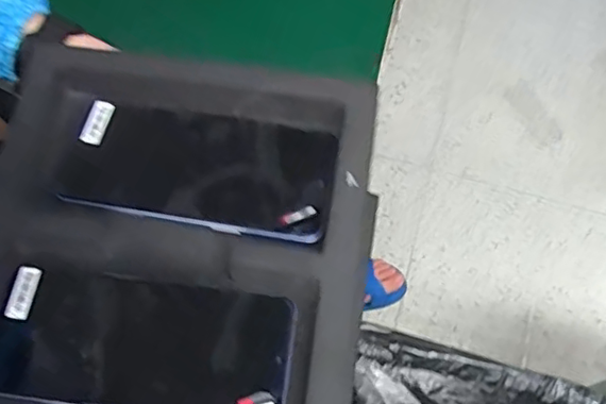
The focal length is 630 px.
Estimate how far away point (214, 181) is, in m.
0.38
